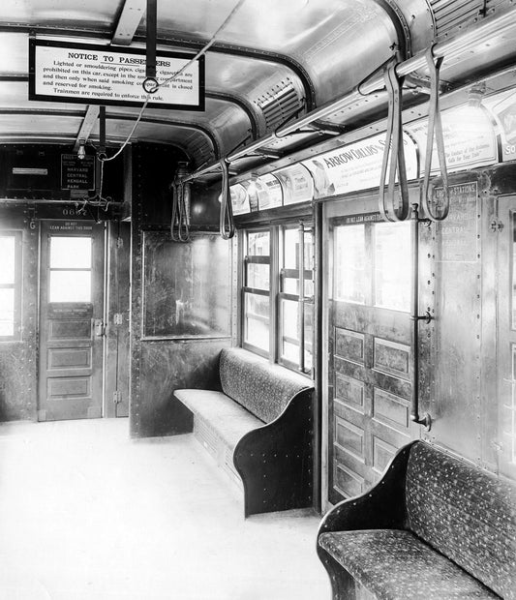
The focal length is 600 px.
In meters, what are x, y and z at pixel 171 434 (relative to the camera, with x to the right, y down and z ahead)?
(-0.93, 1.44, 6.41)

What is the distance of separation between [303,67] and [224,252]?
3126 mm

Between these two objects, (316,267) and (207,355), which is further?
(207,355)

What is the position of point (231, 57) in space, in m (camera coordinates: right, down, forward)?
(-0.16, -1.49, 3.66)

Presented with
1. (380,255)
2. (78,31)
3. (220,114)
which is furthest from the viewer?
(220,114)

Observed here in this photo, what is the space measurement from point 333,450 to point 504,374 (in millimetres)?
1935

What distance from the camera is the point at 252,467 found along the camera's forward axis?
4.39 meters

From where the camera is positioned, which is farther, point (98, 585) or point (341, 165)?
point (341, 165)

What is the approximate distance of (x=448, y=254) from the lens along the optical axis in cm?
311

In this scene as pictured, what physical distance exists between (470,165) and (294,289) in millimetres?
2594

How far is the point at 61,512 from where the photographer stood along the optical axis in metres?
4.50

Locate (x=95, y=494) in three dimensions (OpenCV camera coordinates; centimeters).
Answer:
(-133, 158, 486)

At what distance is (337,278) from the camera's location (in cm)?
436

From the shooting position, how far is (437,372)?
321 centimetres

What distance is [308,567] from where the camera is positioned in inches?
144

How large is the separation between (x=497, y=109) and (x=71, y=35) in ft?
7.43

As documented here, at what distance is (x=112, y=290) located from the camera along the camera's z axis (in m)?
7.22

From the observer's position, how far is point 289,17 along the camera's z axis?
3.15 m

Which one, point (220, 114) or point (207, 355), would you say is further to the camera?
point (207, 355)

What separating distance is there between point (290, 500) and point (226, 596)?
4.26 feet

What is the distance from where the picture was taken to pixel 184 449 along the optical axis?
19.8 feet

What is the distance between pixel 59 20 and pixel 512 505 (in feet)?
10.8

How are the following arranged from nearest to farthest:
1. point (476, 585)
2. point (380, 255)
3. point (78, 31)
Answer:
point (476, 585) → point (78, 31) → point (380, 255)
